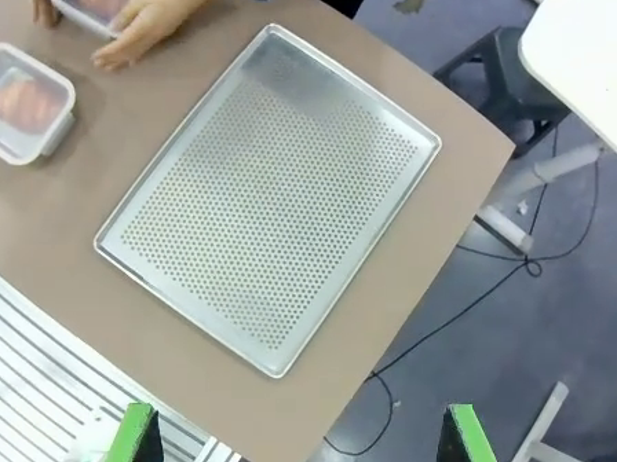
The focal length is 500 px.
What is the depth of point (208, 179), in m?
0.649
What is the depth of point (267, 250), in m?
0.651
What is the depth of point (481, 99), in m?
1.596
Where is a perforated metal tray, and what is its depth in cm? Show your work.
Location: (259, 211)
Opposite edges: (177, 130), (362, 261)
Span in pixels = sqrt((362 - 177)**2 + (261 - 130)**2) = 227 px
True span ~ 30.9 cm
Depth = focal length * true span / span in pixels = 500 * 30.9 / 227 = 68.1 cm
